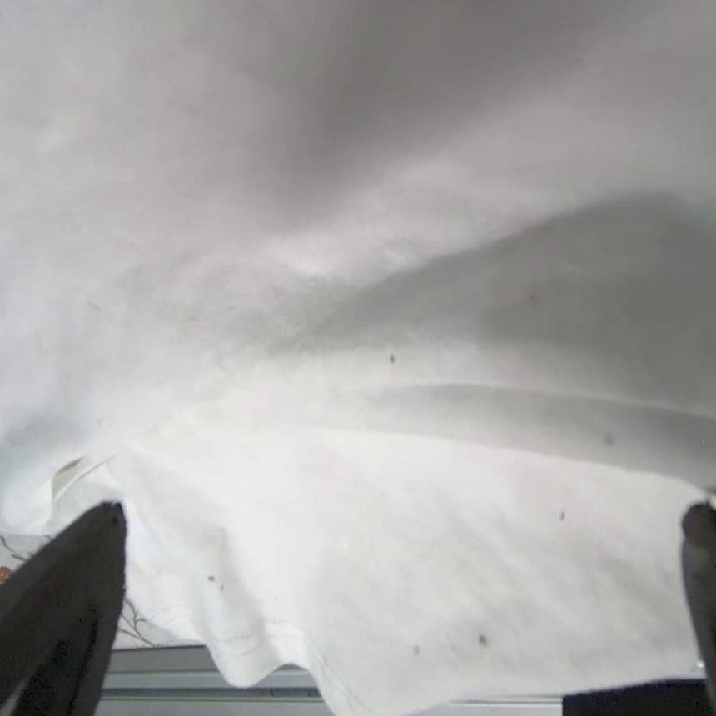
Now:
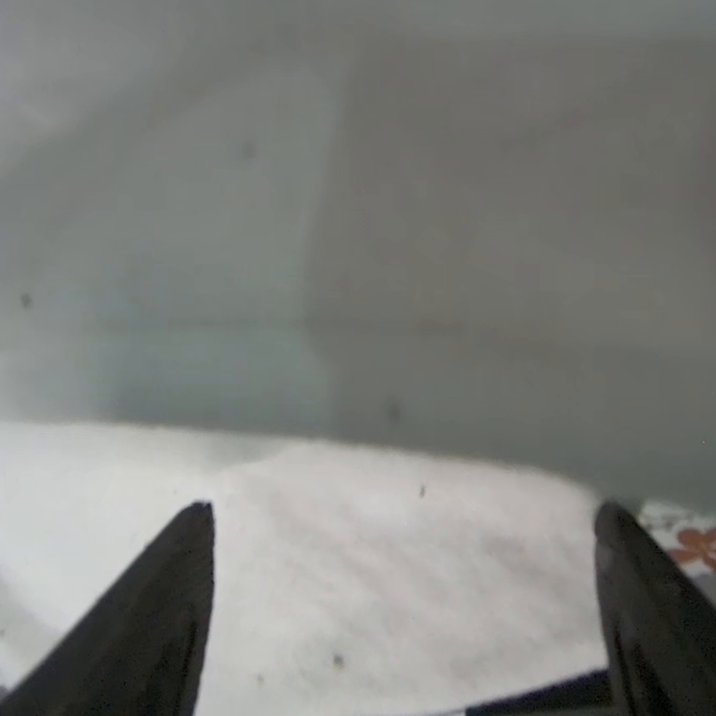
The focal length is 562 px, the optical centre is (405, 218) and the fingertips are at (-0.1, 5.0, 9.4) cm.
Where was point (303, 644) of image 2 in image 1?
[455, 624]
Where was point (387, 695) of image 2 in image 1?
[518, 673]
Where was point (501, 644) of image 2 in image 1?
[609, 643]
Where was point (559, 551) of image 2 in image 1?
[659, 576]
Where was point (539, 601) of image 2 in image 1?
[641, 612]
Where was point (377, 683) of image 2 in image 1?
[511, 661]
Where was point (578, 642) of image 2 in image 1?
[670, 648]
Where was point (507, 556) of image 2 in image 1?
[619, 574]
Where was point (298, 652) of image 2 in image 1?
[451, 630]
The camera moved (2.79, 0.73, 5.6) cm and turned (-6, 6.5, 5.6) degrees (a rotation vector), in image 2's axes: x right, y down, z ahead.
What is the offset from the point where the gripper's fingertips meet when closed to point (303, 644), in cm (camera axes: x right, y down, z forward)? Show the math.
In image 1: (455, 624)
Lens distortion: small
Corrected for the turn = (455, 624) rotated by (6, -6.5, -5.6) degrees = (424, 535)
Shift in x = 424 - 303 = 121 px
Pixels from centre = 424 - 405 = 19 px
Depth = (focal length × move right - pixels from centre × move ahead) / shift = (562 × 2.79 - 19 × 5.6) / 121 = (1567.98 - 106.4) / 121 = 1461.58 / 121 = 12.1 cm
Right of the camera ≈ -2.2 cm
Down from the camera ≈ 8.6 cm
From the fingertips = (right, down, depth) - fingertips = (-2.2, 8.6, 12.1) - (-0.1, 5.0, 9.4) = (-2.1, 3.6, 2.7) cm
Between the fingers? no
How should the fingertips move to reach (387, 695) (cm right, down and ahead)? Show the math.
In image 1: (518, 673)
Lens distortion: small
Corrected for the turn = (518, 673) rotated by (6, -6.5, -5.6) degrees = (484, 567)
Shift in y = 567 - 695 = -128 px
Pixels from centre = 567 - 218 = 349 px
Depth = (focal length × move down - pixels from centre × move ahead) / shift = (562 × 0.73 - 349 × 5.6) / (-128) = (410.26 - 1954.4) / (-128) = -1544.14 / (-128) = 12.1 cm
Right of the camera ≈ -0.4 cm
Down from the camera ≈ 9.7 cm
From the fingertips = (right, down, depth) - fingertips = (-0.4, 9.7, 12.1) - (-0.1, 5.0, 9.4) = (-0.3, 4.7, 2.7) cm
Between the fingers? no
